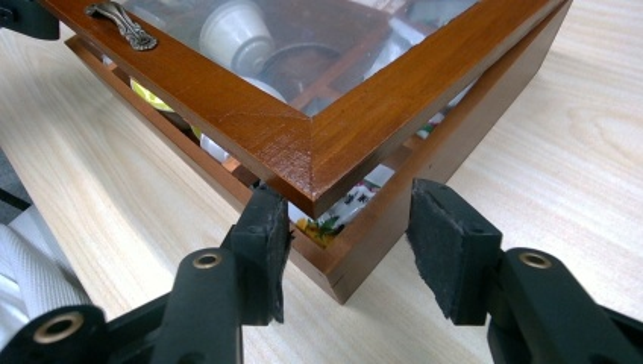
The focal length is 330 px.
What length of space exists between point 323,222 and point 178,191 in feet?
0.38

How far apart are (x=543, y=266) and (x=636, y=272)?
4.82 inches

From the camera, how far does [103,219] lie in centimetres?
20.8

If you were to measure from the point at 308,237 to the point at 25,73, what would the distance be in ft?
1.24

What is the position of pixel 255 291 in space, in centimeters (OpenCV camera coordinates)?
(-1.4, 2.4, 7.3)

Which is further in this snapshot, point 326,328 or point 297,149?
point 326,328

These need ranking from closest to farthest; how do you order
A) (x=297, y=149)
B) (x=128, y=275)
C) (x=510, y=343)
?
(x=510, y=343) < (x=297, y=149) < (x=128, y=275)

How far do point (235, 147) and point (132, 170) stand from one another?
170mm

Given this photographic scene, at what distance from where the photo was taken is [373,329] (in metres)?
0.15

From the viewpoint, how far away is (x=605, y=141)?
0.18 m

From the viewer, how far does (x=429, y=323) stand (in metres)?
0.14

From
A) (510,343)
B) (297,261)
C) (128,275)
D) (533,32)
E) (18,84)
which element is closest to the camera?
(510,343)

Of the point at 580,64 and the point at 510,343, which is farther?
the point at 580,64

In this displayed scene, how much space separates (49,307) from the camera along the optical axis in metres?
0.23

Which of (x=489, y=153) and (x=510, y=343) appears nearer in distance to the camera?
(x=510, y=343)

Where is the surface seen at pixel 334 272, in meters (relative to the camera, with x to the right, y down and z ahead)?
(0.005, 0.032, 0.115)

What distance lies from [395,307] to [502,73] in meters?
0.12

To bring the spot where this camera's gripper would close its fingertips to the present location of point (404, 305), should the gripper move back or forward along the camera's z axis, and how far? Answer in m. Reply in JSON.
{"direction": "forward", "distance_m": 0.038}

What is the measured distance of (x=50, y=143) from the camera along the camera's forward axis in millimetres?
257

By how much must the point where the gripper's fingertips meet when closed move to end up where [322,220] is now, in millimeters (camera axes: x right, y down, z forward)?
(-8, 10, 30)

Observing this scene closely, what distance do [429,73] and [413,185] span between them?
0.128ft

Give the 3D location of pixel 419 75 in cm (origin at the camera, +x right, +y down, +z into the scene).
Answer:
(3.2, -3.4, 10.6)

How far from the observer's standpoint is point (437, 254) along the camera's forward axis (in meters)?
0.08

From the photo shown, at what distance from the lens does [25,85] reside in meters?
0.31

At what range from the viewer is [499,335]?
2.65 inches

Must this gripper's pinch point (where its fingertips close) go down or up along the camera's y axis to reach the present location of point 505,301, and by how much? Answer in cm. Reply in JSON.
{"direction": "down", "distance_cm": 1.8}

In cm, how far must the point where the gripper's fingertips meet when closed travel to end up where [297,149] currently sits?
3.3
